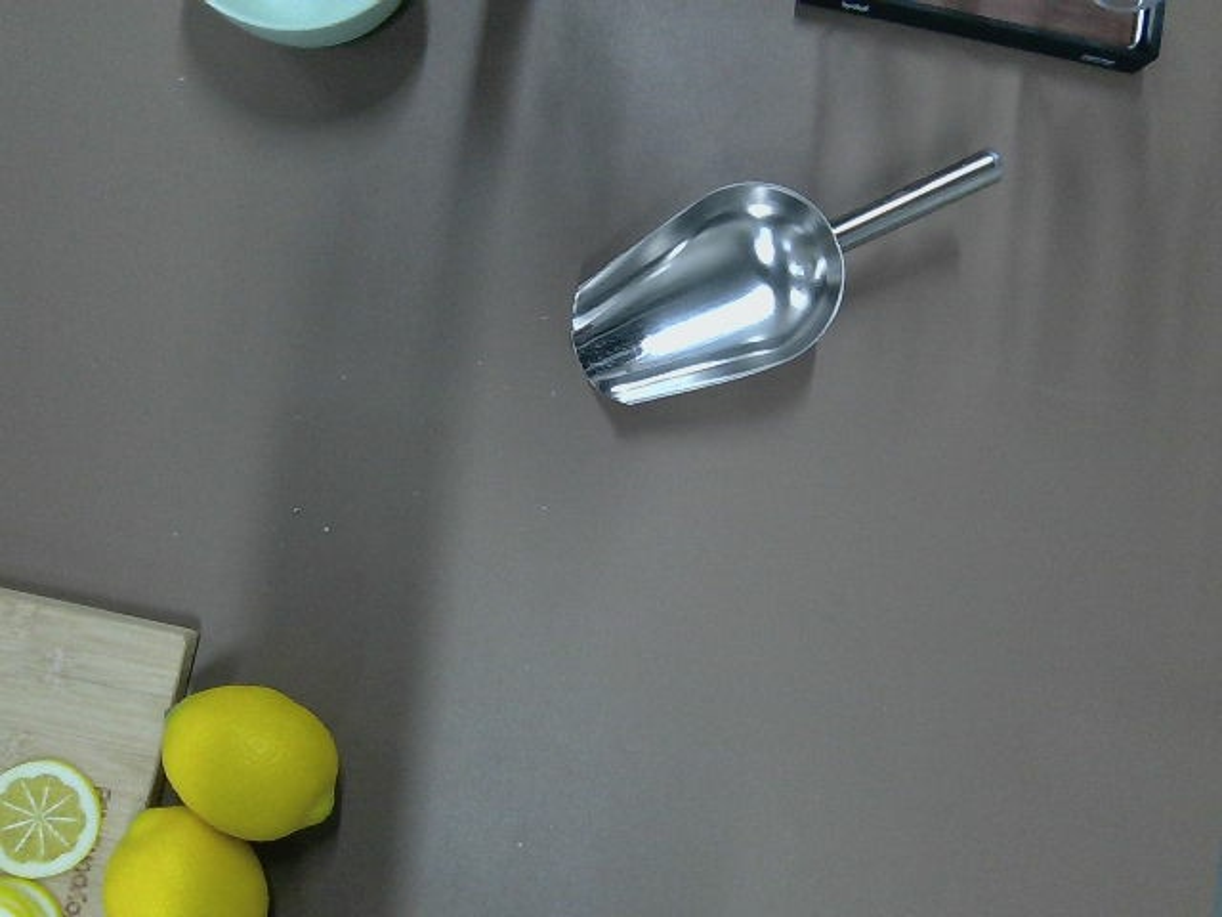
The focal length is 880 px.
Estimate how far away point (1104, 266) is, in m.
0.52
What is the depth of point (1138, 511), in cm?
51.1
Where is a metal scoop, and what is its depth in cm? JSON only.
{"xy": [732, 287], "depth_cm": 48.0}
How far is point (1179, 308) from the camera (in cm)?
52.0
